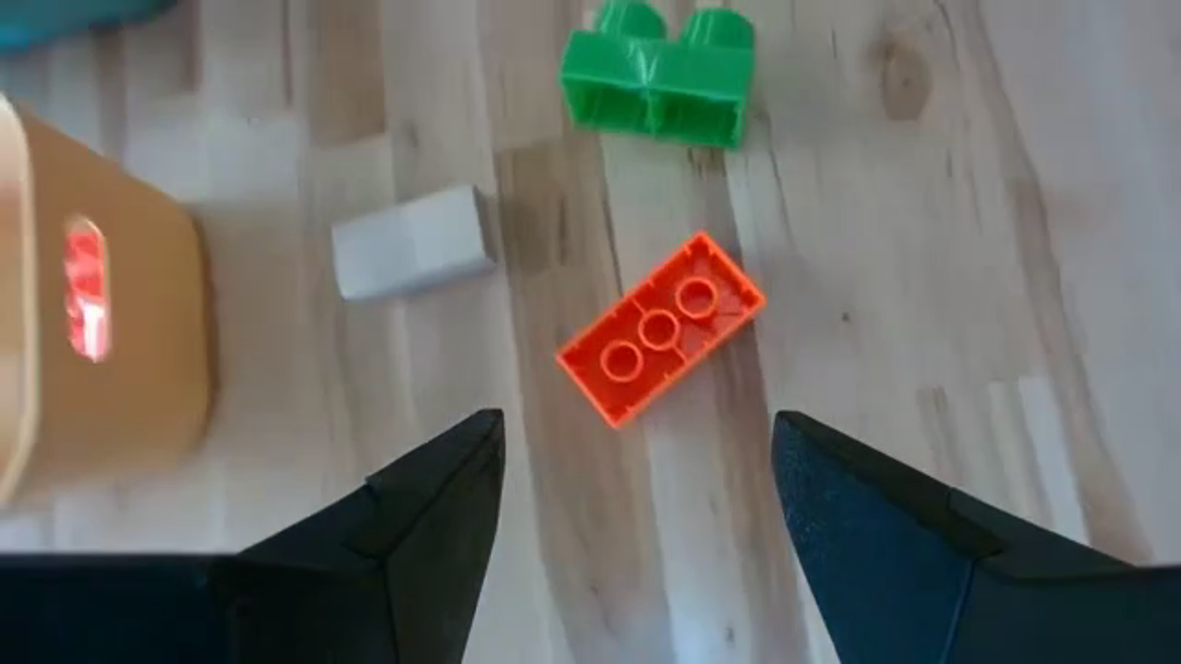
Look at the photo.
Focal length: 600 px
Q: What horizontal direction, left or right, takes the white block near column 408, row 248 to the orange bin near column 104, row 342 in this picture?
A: left
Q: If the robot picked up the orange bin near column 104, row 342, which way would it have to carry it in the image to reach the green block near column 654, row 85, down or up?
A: up
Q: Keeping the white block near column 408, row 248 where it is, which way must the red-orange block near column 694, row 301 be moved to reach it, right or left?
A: left
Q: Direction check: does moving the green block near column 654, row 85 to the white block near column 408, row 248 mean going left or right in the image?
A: left
